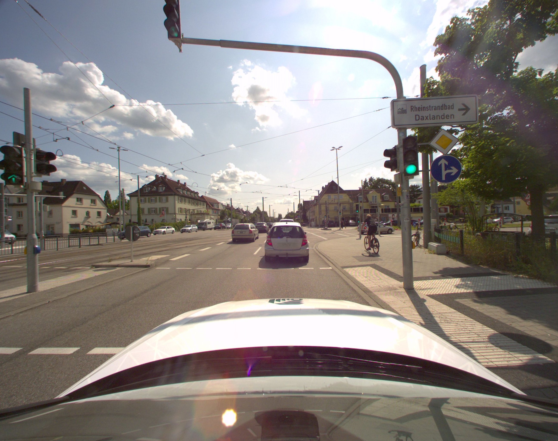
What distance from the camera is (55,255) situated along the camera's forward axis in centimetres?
1129

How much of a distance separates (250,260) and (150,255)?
5072 millimetres

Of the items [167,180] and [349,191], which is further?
[167,180]

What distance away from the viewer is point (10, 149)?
14.4 ft

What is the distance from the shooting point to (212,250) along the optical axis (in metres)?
11.7

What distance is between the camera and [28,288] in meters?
4.86

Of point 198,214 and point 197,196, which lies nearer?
point 198,214

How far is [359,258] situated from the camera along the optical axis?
8357mm

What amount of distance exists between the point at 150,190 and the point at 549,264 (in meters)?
69.4

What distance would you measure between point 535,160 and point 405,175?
5.71 metres

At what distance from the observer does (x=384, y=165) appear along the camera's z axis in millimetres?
4996

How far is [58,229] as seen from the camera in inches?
1808

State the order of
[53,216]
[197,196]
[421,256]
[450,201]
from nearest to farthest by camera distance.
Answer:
[421,256]
[450,201]
[53,216]
[197,196]

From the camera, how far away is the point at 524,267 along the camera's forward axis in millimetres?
4925

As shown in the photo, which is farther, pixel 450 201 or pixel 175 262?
pixel 450 201

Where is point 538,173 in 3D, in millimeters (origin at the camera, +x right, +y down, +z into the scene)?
(7966, -1401, 6501)

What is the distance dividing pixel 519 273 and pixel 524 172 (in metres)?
3.11

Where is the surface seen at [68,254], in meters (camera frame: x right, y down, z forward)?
(-11.82, 1.93, 11.54)

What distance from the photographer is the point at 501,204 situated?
5851 cm

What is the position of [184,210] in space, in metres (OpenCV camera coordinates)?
(-29.65, -2.53, 62.72)

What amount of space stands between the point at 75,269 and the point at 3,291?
270 cm

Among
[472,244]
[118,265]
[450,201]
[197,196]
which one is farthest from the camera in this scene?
[197,196]

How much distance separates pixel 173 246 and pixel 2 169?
33.7ft
